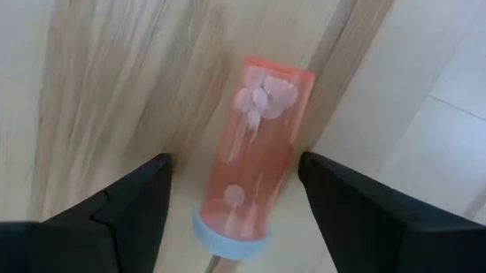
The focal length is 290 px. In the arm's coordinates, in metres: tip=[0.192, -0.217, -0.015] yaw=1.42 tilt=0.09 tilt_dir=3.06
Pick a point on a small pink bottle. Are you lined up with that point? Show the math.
Small pink bottle: at (274, 87)
Spot straight below the gripper: (238, 166)
Gap right in the image ≈ 0.010 m
Gap up in the image ≈ 0.032 m
Image right, in the arm's axes = (cos(yaw), sin(yaw)) = (cos(1.42), sin(1.42)) = (0.150, 0.989)
Image up, in the arm's axes = (-sin(yaw), cos(yaw)) = (-0.989, 0.150)
Move = gap right × image right + gap up × image up = 0.010 × (0.150, 0.989) + 0.032 × (-0.989, 0.150) = (-0.030, 0.015) m
Goal = tip + move = (0.192, -0.217) + (-0.030, 0.015) = (0.162, -0.202) m
Distance to move = √((-0.030)² + 0.015²) = 0.034 m
Lined up (within 0.02 m)? 0.034 ≥ 0.02, so no
